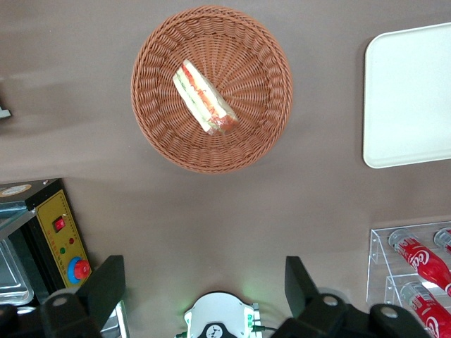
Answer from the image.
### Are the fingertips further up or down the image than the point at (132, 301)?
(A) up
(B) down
A

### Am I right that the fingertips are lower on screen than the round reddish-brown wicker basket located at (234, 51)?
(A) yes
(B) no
A

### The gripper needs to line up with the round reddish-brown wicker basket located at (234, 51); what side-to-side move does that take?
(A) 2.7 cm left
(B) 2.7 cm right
B

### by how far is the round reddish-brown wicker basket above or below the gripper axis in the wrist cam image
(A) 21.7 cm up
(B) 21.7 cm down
A

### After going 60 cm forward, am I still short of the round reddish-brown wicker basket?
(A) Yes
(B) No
B

